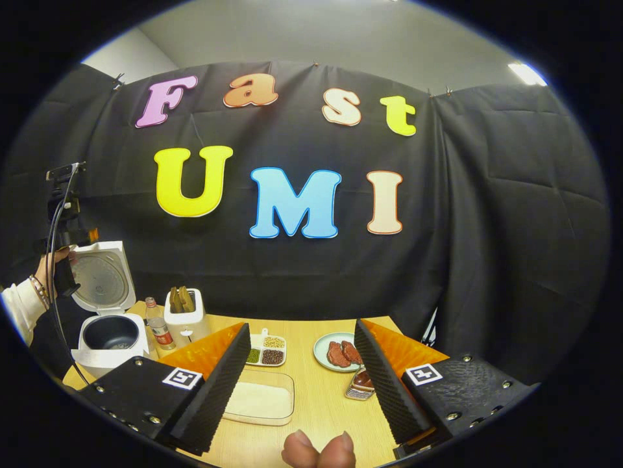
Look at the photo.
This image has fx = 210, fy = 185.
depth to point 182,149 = 62cm
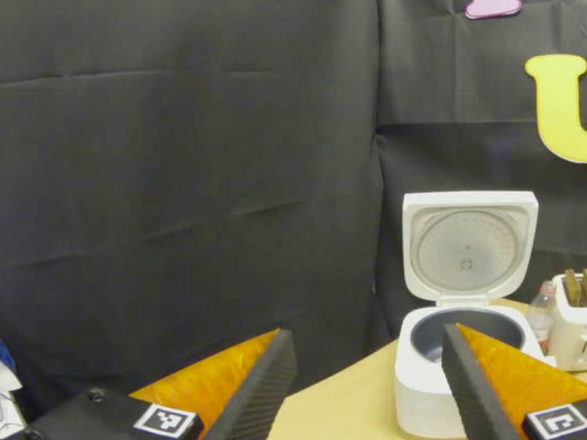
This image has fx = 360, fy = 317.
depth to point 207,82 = 80cm
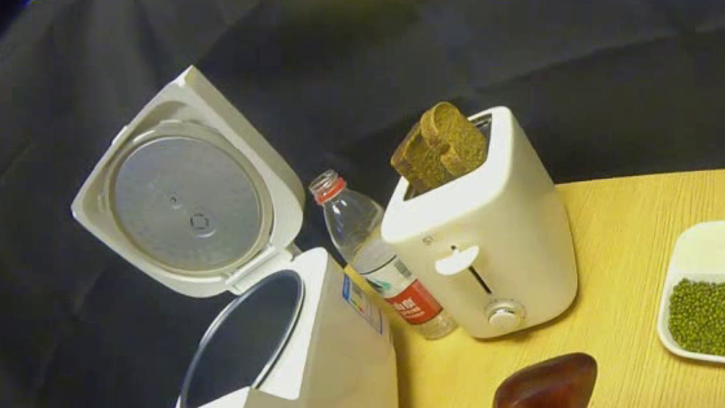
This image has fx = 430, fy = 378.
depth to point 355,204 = 35cm
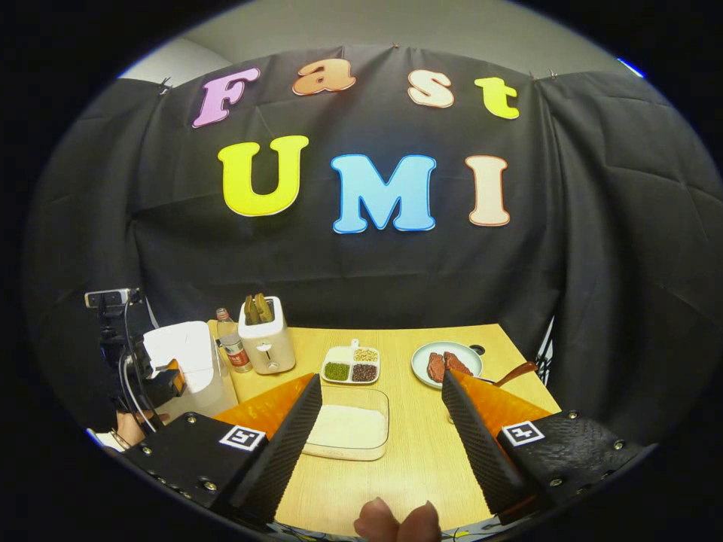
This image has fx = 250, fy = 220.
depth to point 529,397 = 41cm
